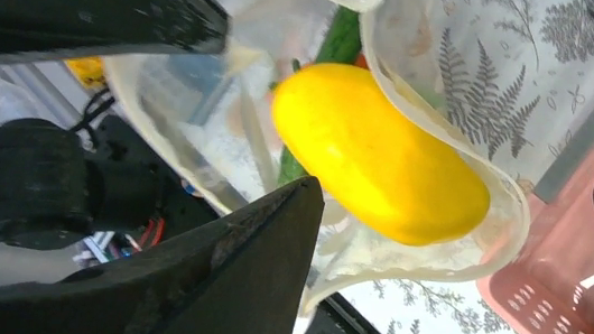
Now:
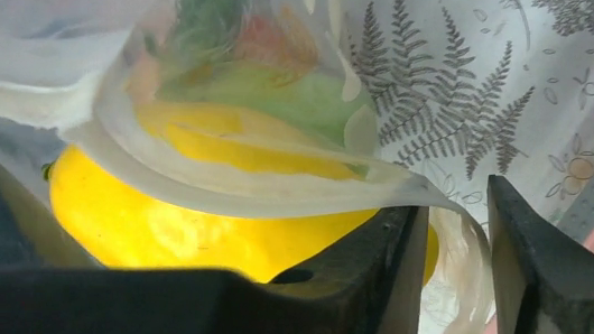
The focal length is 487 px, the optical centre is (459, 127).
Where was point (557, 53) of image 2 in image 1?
[557, 73]
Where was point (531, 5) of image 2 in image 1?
[541, 40]
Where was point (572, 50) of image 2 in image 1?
[567, 72]
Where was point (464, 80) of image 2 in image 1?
[490, 90]
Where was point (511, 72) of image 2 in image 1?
[524, 85]
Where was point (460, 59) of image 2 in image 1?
[488, 76]
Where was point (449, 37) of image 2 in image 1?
[481, 60]
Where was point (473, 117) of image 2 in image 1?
[495, 116]
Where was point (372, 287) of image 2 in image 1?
on the gripper
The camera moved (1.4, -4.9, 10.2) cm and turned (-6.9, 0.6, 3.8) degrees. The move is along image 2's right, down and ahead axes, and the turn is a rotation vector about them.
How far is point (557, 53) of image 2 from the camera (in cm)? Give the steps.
In image 1: (557, 73)
Lens distortion: small
With the camera's turn undone = (557, 73) rotated by (6.9, -0.6, -3.8) degrees = (548, 6)
Disparity in y = 6 - 53 = -47 px
Pixels from centre = 6 - 127 = -121 px
Depth = (focal length * move down - pixels from centre * move ahead) / disparity = (487 * (-4.9) - (-121) * 10.2) / (-47) = (-2386.3 - (-1234.2)) / (-47) = -1152.1 / (-47) = 24.5 cm
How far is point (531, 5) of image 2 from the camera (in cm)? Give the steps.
In image 1: (541, 40)
Lens distortion: small
With the camera's turn undone = (541, 40) rotated by (6.9, -0.6, -3.8) degrees = (530, -27)
Disparity in y = -27 - 5 = -32 px
Pixels from centre = -27 - 127 = -154 px
Depth = (focal length * move down - pixels from centre * move ahead) / disparity = (487 * (-4.9) - (-154) * 10.2) / (-32) = (-2386.3 - (-1570.8)) / (-32) = -815.5 / (-32) = 25.5 cm
